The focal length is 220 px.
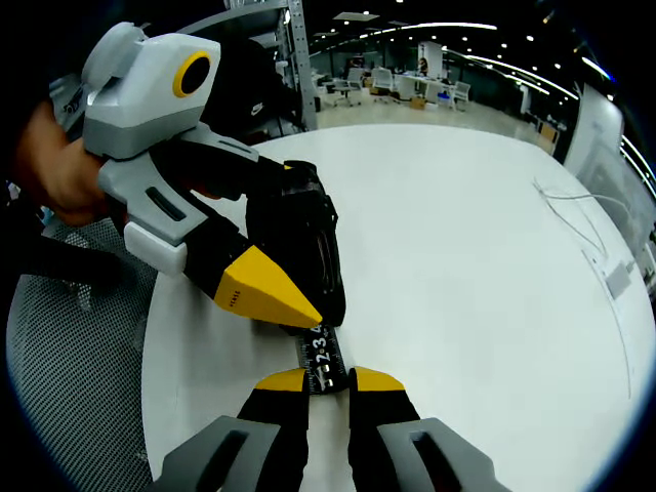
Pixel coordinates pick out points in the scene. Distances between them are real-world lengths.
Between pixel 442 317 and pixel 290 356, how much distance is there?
112mm

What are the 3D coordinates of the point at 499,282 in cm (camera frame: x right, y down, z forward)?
(15.3, 2.0, 15.3)

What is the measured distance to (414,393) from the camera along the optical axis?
0.365ft

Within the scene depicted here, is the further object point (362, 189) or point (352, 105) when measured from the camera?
point (352, 105)

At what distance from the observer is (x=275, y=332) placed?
0.147 metres

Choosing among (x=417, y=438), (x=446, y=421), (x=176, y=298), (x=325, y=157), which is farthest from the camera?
(x=325, y=157)

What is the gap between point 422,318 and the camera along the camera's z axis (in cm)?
14.3

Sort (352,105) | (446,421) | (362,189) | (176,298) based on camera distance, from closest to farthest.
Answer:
(446,421) → (176,298) → (362,189) → (352,105)

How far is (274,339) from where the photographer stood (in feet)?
0.470

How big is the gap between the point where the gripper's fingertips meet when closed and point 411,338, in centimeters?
5.2

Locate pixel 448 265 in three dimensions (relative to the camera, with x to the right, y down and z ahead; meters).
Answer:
(0.102, 0.005, 0.169)

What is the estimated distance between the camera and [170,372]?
0.399 ft

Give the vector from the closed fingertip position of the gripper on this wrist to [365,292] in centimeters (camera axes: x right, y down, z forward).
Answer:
(2.2, -3.8, 3.4)

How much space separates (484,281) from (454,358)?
0.255 ft

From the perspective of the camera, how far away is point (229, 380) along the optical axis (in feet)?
0.402

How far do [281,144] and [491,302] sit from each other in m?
0.407

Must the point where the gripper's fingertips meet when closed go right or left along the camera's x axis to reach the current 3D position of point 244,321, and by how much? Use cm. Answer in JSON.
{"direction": "left", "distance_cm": 7.0}

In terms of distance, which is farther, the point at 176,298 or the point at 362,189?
the point at 362,189

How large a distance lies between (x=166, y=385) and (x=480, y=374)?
0.775 feet

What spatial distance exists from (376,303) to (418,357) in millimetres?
49

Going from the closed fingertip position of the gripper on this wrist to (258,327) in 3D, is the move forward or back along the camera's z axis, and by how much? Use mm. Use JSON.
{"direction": "forward", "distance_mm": 25}

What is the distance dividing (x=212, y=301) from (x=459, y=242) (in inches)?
9.19

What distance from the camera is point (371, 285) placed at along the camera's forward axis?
0.163 m

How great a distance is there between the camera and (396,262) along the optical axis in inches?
6.87

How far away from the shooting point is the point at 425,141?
344 millimetres

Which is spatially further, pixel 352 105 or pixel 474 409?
pixel 352 105

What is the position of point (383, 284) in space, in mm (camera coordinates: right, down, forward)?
(41, 18, 163)
